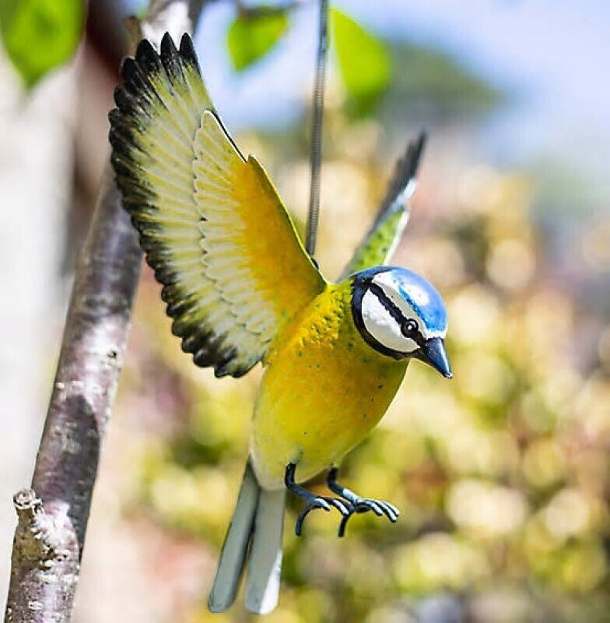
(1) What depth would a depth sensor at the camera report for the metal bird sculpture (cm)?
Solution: 51.1 cm
